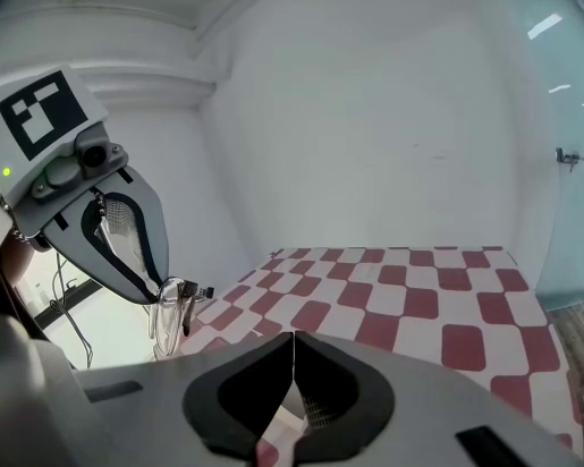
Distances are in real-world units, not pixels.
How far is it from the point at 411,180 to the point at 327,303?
0.865m

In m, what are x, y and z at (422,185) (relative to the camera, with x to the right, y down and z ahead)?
(0.709, -0.275, 0.790)

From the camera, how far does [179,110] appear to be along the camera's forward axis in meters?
1.200

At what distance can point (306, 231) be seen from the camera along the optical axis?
50.68 inches

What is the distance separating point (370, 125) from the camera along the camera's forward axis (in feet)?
2.655

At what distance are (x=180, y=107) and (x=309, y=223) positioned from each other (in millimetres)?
1550

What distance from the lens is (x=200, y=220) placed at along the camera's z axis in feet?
4.437

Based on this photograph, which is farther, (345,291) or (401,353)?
(345,291)

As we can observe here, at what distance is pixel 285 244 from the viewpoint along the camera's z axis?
56.97 inches

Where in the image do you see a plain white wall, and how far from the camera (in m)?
(361, 127), 0.836 m

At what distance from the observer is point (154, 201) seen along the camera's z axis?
127 mm

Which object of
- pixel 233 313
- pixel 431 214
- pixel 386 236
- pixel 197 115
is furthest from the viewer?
pixel 197 115

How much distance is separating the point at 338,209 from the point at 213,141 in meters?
1.246

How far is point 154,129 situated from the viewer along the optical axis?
3.399 ft

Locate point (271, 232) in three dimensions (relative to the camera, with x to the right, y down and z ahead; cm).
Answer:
(-17.7, -0.6, 147.2)

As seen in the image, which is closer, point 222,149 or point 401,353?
point 401,353

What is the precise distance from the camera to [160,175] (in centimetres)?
109.0

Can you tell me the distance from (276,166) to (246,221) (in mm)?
612
